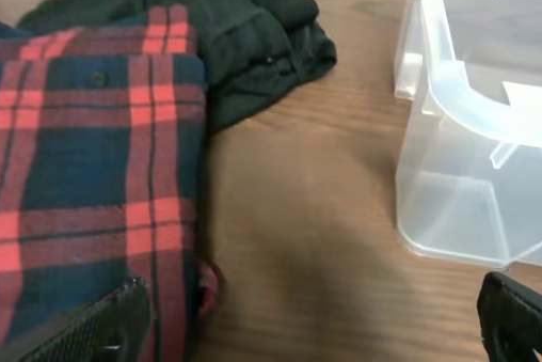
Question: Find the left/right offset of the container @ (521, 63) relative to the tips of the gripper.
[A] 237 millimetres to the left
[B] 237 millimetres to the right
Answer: B

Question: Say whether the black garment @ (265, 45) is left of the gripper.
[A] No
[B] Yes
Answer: B

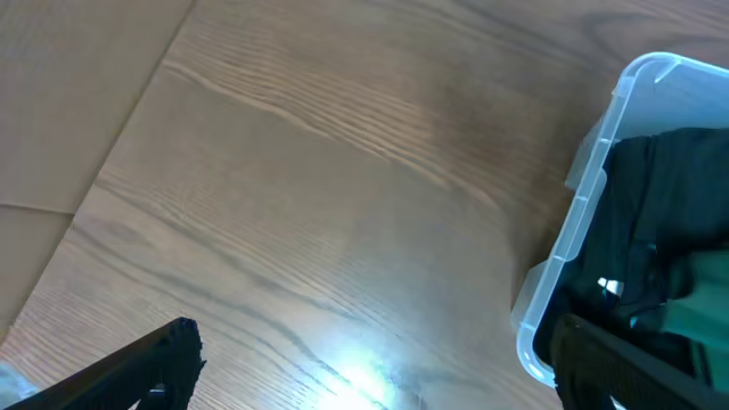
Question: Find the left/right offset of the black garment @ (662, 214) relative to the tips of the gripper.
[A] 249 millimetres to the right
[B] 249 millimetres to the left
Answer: A

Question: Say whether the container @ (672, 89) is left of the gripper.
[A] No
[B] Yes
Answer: A

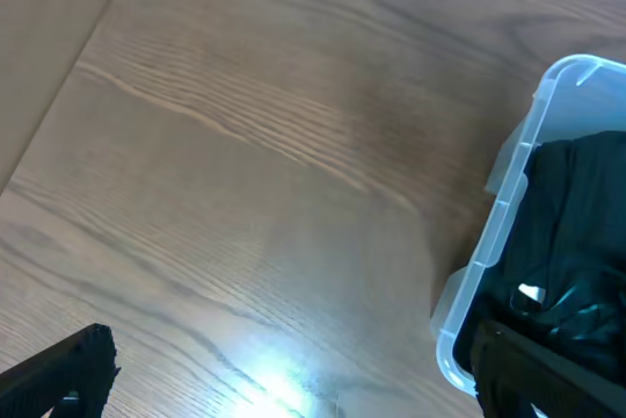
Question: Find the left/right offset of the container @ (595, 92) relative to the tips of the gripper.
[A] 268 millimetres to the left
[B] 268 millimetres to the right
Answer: B

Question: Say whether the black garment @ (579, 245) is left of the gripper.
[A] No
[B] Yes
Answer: A

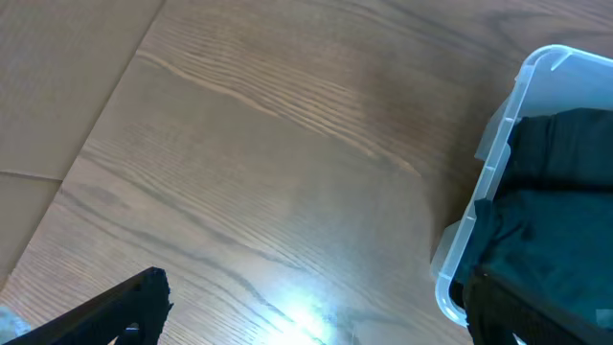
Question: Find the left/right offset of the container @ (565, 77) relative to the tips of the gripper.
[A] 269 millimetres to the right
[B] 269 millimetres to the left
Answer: A

